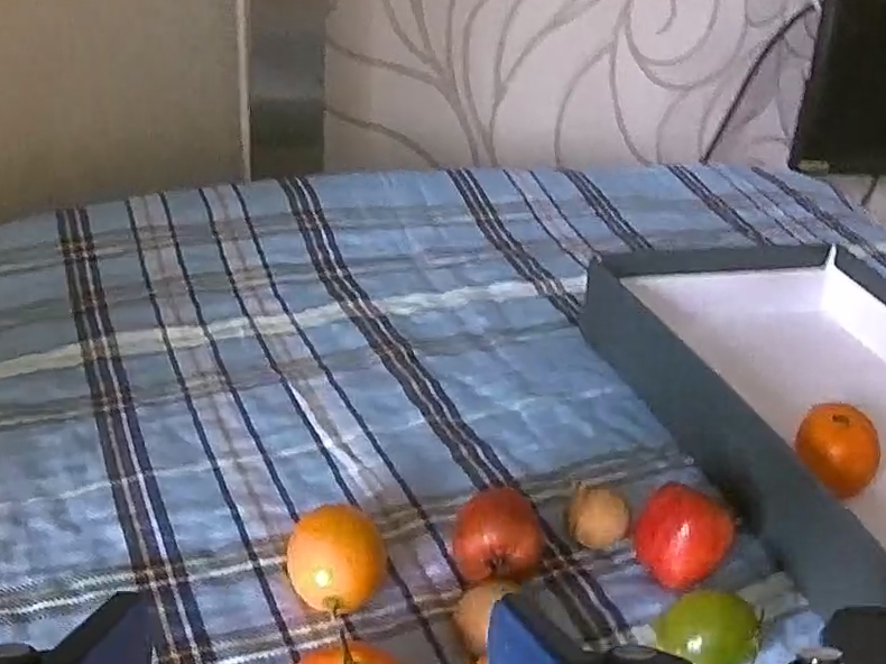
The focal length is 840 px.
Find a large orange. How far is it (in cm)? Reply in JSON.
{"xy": [333, 550], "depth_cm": 24.7}
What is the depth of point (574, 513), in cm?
27.5
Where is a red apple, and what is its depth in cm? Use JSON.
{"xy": [682, 528], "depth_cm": 25.0}
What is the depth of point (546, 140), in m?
0.672
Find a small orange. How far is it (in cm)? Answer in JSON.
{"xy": [838, 437], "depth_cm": 27.9}
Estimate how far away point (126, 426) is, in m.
0.330
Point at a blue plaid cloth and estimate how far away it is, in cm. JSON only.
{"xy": [53, 413], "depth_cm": 33.7}
